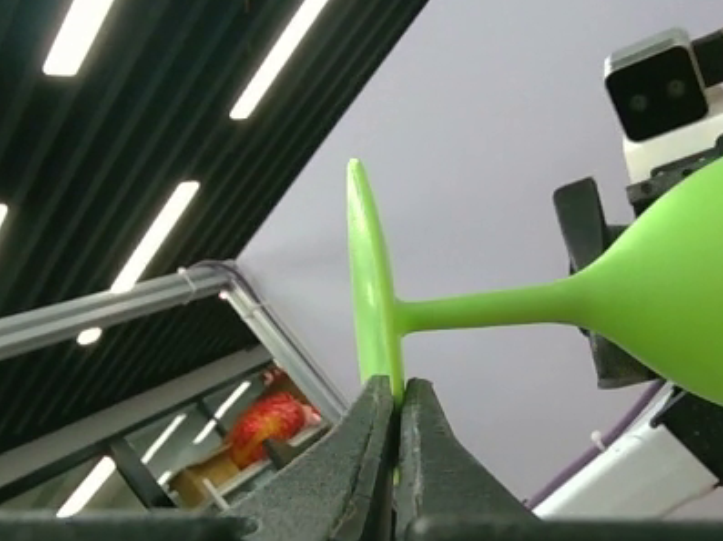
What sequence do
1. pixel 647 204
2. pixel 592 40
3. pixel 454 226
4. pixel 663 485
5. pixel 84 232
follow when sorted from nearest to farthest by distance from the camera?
pixel 647 204 → pixel 663 485 → pixel 592 40 → pixel 454 226 → pixel 84 232

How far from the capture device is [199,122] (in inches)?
134.80

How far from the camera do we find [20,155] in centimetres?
278.3

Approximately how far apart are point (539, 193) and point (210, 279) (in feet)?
1.639

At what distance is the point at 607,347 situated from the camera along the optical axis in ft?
0.853

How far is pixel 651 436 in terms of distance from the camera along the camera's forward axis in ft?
1.341

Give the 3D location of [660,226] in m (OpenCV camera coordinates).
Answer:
(0.064, -0.009, 0.146)

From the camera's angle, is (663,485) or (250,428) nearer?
(663,485)

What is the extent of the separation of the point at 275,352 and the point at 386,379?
930 mm

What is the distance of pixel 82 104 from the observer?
2807 mm

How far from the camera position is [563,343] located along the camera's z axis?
0.804 m

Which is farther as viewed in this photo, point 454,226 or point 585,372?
point 454,226

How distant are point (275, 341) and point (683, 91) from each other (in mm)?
794

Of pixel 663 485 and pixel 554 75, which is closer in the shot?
pixel 663 485

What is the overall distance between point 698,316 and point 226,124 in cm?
359.3

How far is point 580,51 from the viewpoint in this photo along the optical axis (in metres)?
0.735

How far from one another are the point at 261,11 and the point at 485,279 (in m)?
2.563

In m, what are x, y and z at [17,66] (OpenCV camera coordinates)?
(-1.125, -0.668, 2.468)

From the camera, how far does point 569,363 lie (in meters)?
0.809

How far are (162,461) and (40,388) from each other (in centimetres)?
96.3

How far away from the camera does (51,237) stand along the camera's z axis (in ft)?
10.941

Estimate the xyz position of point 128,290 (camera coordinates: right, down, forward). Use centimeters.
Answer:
(-29.5, 2.7, 93.7)

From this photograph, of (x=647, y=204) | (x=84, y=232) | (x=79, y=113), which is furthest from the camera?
(x=84, y=232)
